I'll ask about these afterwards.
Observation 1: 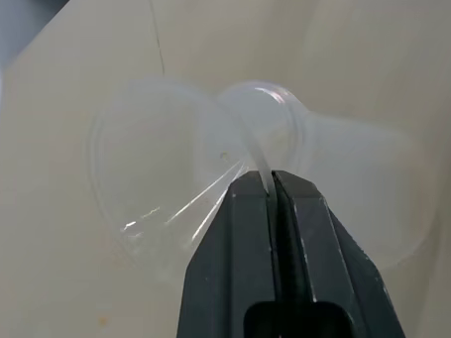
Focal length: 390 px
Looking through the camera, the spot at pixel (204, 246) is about 0.07m away.
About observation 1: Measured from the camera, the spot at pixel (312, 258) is 0.06m away.
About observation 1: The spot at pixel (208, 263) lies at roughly 0.07m from the camera.
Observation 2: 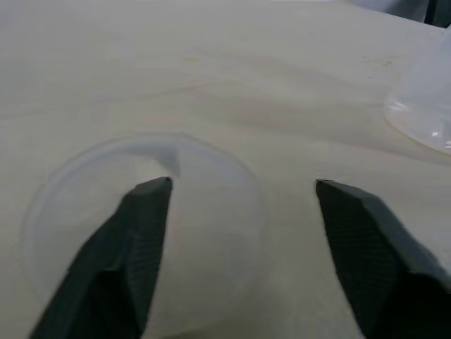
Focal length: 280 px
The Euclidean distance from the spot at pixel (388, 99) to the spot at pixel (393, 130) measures 0.04m.
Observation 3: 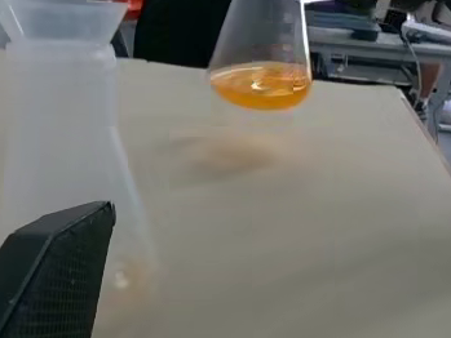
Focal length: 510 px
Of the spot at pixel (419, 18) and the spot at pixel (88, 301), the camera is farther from the spot at pixel (419, 18).
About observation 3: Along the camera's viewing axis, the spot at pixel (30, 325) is 0.06m out.
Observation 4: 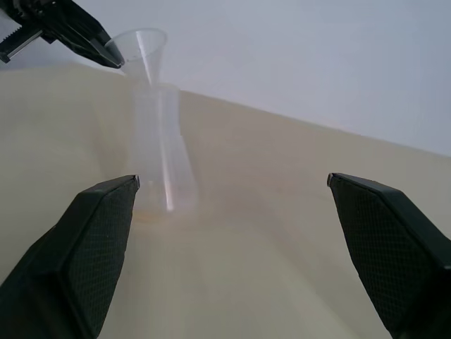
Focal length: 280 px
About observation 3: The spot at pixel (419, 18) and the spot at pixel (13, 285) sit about 0.43m from each other.
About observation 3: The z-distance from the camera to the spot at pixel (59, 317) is 0.07m.
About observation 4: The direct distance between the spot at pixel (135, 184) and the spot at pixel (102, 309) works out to 0.04m.
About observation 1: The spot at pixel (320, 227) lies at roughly 0.07m from the camera.
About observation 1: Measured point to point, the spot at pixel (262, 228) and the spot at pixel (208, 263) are 0.01m apart.
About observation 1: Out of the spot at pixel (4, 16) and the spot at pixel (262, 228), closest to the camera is the spot at pixel (262, 228).
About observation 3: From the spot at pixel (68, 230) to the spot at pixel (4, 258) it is 0.01m.
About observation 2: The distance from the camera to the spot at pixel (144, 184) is 0.09m.
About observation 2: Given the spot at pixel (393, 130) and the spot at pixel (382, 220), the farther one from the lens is the spot at pixel (393, 130).
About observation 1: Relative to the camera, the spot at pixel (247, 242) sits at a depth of 0.07m.
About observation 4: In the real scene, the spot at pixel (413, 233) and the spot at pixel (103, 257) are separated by 0.07m, point to point.
